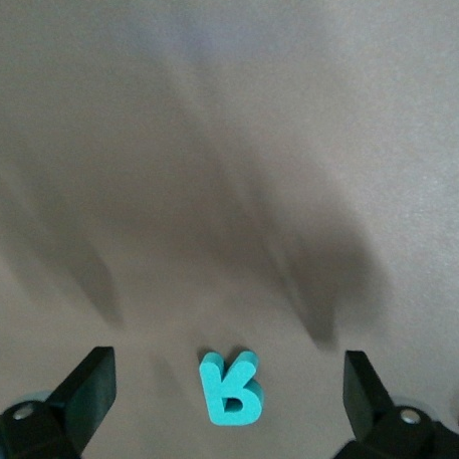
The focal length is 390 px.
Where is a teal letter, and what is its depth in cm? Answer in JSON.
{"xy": [230, 389], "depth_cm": 17.2}
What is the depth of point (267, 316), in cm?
16.7
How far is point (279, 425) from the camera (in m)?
0.18
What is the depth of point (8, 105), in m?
0.16
